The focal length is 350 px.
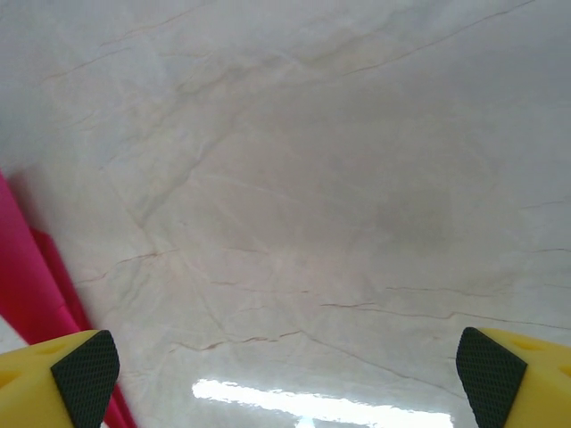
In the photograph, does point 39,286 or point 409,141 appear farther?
point 39,286

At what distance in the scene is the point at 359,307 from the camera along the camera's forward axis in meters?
0.144

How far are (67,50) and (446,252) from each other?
0.225 metres

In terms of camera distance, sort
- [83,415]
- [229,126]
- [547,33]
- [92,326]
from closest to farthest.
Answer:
1. [83,415]
2. [547,33]
3. [229,126]
4. [92,326]

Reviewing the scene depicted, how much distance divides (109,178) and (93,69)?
2.46 inches

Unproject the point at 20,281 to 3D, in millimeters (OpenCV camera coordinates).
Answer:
(-146, 37, 193)

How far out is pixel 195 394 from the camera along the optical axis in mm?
170

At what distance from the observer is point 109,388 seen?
3.54 inches

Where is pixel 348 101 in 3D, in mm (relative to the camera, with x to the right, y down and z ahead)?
(28, -48, 146)

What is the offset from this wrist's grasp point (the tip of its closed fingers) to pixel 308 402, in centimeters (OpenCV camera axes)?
(1.0, 4.6, 5.8)

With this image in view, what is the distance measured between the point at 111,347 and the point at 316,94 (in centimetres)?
12.1

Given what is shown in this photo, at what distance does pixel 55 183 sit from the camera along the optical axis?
202 millimetres

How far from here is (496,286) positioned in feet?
0.418

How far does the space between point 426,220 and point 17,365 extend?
0.430 feet

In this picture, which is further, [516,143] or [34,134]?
[34,134]

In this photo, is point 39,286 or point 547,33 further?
point 39,286

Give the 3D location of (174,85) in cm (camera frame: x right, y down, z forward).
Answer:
(-5.3, -6.5, 17.4)

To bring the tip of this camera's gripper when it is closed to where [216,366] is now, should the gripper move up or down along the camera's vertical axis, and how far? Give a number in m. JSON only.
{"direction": "down", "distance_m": 0.037}

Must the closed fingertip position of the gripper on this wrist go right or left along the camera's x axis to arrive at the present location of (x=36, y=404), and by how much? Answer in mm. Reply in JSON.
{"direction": "left", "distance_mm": 47}

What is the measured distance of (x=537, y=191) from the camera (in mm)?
123

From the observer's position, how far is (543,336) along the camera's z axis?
12.2 centimetres

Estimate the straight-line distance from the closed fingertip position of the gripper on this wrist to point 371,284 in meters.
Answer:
0.061

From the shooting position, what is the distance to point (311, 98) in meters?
0.151

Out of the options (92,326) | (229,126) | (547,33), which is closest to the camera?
(547,33)

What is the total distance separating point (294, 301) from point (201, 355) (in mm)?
56

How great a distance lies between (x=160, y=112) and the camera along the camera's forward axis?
0.177 m

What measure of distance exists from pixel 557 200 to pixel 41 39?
0.272 metres
